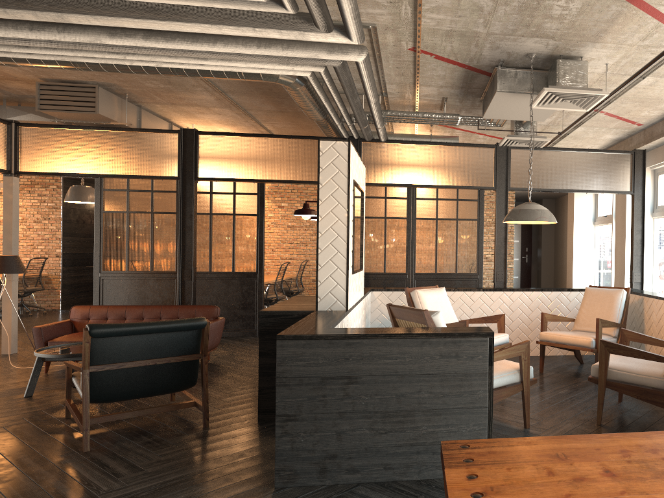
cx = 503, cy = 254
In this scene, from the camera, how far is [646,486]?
3.80 feet

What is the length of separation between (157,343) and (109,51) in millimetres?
2249

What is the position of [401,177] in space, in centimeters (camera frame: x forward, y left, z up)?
(712, 135, 101)

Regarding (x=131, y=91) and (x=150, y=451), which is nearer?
(x=150, y=451)

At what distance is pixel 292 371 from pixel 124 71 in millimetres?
3381

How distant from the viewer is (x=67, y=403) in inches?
155

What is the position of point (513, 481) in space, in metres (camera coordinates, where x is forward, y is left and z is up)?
(1.17, -0.02, -0.49)

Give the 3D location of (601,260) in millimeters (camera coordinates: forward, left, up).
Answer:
(10966, -2000, -133)

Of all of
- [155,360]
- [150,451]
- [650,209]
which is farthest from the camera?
[650,209]

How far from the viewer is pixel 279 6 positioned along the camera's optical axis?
10.6 ft

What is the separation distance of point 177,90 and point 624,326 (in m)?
5.76

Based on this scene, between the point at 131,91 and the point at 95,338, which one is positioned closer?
the point at 95,338

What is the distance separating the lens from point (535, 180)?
24.3 feet

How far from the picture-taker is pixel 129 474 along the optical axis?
3.04 metres

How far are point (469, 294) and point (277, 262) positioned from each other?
6.53 metres

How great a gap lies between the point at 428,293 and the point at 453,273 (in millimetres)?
2719

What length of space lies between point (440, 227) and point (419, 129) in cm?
151

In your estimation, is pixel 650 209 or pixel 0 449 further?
pixel 650 209

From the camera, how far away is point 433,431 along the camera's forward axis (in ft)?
9.94

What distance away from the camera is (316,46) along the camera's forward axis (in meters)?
3.93

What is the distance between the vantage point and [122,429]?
379cm

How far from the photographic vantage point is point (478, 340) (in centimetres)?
307

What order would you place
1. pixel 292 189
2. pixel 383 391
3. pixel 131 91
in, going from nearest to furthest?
1. pixel 383 391
2. pixel 131 91
3. pixel 292 189
